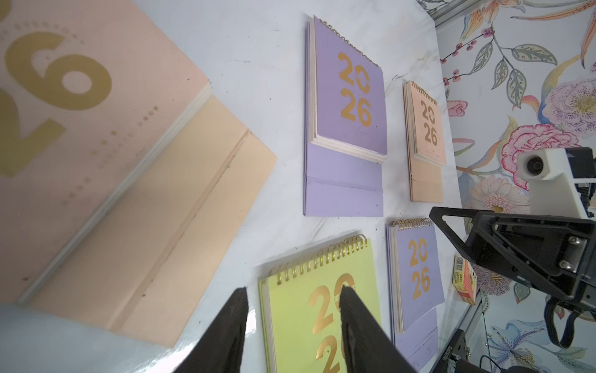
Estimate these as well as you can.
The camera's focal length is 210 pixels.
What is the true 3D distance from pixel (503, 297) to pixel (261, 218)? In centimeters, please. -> roughly 74.8 cm
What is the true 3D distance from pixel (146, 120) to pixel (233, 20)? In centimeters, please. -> roughly 12.2 cm
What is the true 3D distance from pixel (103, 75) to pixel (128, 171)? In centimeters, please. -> roughly 5.2 cm
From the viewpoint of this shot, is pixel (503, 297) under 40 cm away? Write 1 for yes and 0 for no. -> 0
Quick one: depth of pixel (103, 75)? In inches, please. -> roughly 4.6 in
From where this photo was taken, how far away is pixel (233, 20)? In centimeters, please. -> roughly 18.8 cm
